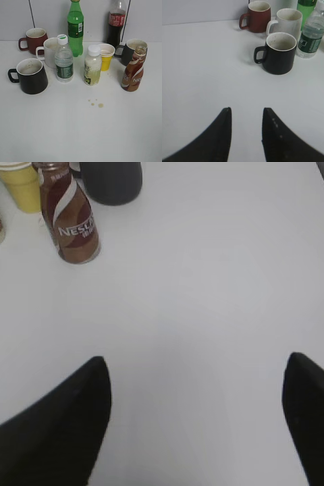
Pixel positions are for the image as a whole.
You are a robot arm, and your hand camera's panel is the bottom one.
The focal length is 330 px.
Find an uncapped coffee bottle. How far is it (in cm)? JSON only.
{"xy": [70, 221], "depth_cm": 38.9}
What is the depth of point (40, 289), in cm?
41.0
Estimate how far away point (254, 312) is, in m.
0.41
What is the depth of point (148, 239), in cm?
46.7
